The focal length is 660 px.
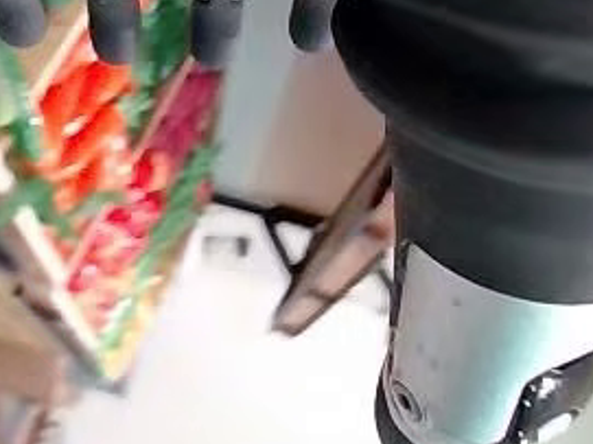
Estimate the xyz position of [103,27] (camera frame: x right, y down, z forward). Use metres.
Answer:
(-0.057, -0.058, 0.189)

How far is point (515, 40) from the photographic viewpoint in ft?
0.231

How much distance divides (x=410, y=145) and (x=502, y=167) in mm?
22

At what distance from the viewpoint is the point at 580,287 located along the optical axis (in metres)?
0.119

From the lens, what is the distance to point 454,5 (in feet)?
0.224

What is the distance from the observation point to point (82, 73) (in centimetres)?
59.4

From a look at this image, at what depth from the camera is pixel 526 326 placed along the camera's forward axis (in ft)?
0.430

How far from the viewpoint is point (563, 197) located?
0.337ft

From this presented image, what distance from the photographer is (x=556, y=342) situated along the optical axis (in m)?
0.134

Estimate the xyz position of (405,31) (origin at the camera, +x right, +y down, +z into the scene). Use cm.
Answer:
(1.3, -2.3, 8.3)

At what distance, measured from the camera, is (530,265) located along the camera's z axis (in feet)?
0.383

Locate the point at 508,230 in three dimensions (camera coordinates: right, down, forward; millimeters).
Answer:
(33, 1, 112)

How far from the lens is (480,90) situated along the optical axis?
8.2cm
